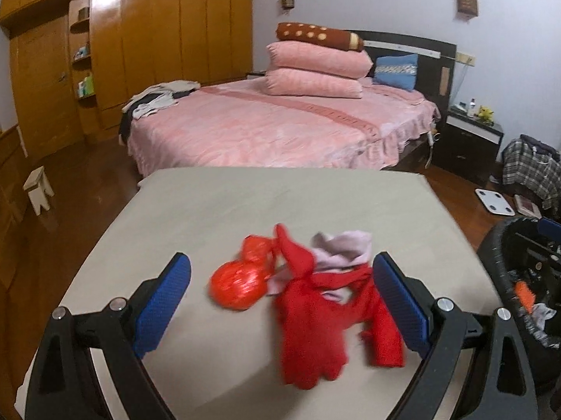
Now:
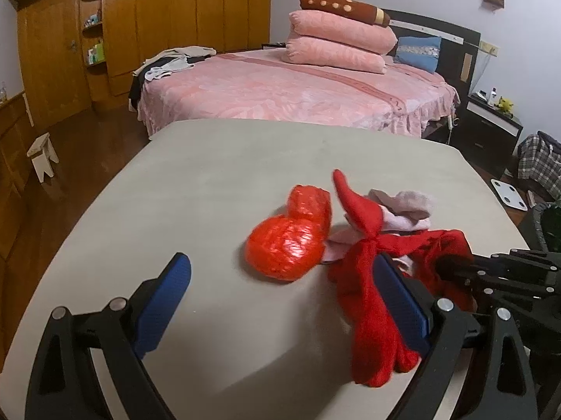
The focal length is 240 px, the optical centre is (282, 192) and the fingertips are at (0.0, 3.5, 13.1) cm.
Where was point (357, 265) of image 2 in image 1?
[285, 300]
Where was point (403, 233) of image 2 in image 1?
[342, 269]
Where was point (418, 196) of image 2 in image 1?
[349, 239]
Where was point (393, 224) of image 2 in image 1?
[329, 263]
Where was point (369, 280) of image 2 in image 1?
[290, 310]
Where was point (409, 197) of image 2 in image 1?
[342, 240]
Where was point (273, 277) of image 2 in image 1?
[229, 307]
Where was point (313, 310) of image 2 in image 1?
[261, 331]
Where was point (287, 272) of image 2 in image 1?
[238, 303]
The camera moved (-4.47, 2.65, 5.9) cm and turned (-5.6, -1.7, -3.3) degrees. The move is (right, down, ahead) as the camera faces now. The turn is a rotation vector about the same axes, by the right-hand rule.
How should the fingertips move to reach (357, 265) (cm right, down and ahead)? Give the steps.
Same point in image 1: (285, 300)
Lens distortion: too large to triangulate
Depth by eye ~ 14.0 cm
Right of the camera ~ 4.7 cm
Down from the camera ~ 4.6 cm
From the fingertips = (right, down, depth) - fingertips = (4.7, 4.6, 14.0) - (0.0, 3.5, 13.1) = (4.7, 1.1, 0.9) cm
Would closing now pinch that exact spot? maybe
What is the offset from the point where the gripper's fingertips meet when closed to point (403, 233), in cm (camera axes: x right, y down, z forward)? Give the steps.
Same point in image 1: (342, 269)
Lens distortion: too large to triangulate
Depth by eye ~ 20.2 cm
Right of the camera ~ 11.4 cm
Down from the camera ~ 3.9 cm
From the fingertips = (right, down, depth) - fingertips = (11.4, 3.9, 20.2) - (0.0, 3.5, 13.1) = (11.4, 0.4, 7.1) cm
Would closing now pinch that exact spot? no
